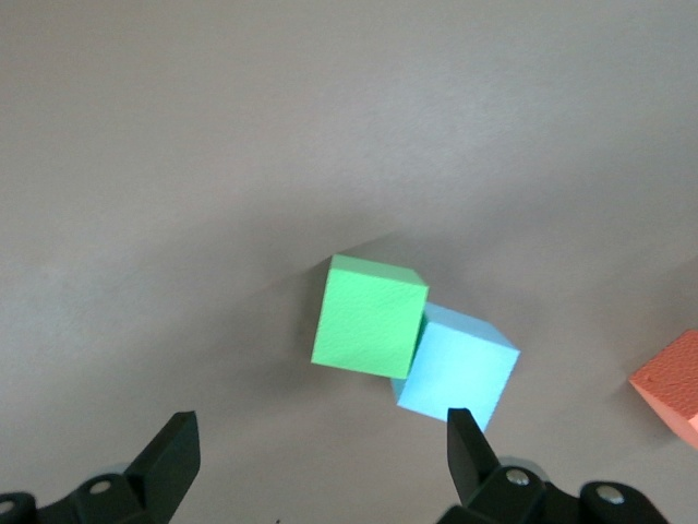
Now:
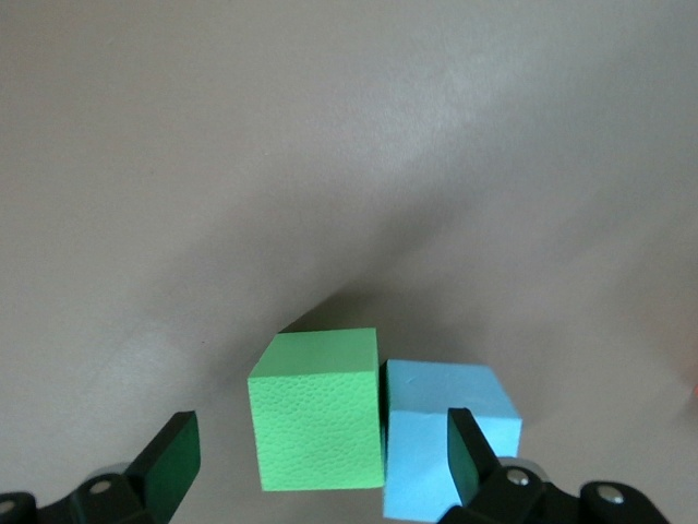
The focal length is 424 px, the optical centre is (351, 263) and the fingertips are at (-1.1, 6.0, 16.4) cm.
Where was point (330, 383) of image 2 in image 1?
[393, 287]
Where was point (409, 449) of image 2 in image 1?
[433, 354]
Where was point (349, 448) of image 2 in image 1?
[391, 342]
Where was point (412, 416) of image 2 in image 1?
[443, 329]
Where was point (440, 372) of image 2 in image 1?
[456, 314]
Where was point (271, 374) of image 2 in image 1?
[349, 270]
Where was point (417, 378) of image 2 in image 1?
[441, 312]
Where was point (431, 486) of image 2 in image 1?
[440, 388]
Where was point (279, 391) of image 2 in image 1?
[353, 284]
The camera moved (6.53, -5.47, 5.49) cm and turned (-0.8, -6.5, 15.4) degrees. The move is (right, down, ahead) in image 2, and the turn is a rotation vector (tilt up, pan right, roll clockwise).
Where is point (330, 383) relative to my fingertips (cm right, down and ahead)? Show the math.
In image 1: (393, 287)
Lens distortion: small
Without the rotation = (393, 287) rotated by (0.8, 6.5, -15.4) degrees = (446, 263)
Parallax in y = 263 - 383 = -120 px
Pixels from centre = 263 - 263 = 0 px
Depth = (focal length * move down - pixels from centre * move ahead) / parallax = (424 * (-5.47) - 0 * 5.49) / (-120) = (-2319.28 - 0) / (-120) = -2319.28 / (-120) = 19.3 cm
Right of the camera = (x - centre x) * depth / focal length = (330 - 351) * 19.3 / 424 = -1.0 cm
Down from the camera = (y - centre y) * depth / focal length = (383 - 263) * 19.3 / 424 = 5.5 cm
From the fingertips = (right, down, depth) - fingertips = (-1.0, 5.5, 19.3) - (-1.1, 6.0, 16.4) = (0.1, -0.5, 2.9) cm
Between the fingers? no
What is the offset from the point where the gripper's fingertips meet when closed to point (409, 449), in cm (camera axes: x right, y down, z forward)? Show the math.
In image 1: (433, 354)
Lens distortion: small
Without the rotation = (433, 354) rotated by (0.8, 6.5, -15.4) degrees = (505, 318)
Parallax in y = 318 - 449 = -131 px
Pixels from centre = 318 - 263 = 55 px
Depth = (focal length * move down - pixels from centre * move ahead) / parallax = (424 * (-5.47) - 55 * 5.49) / (-131) = (-2319.28 - 301.95) / (-131) = -2621.23 / (-131) = 20.0 cm
Right of the camera = (x - centre x) * depth / focal length = (409 - 351) * 20.0 / 424 = 2.7 cm
Down from the camera = (y - centre y) * depth / focal length = (449 - 263) * 20.0 / 424 = 8.8 cm
From the fingertips = (right, down, depth) - fingertips = (2.7, 8.8, 20.0) - (-1.1, 6.0, 16.4) = (3.8, 2.8, 3.6) cm
Between the fingers? no
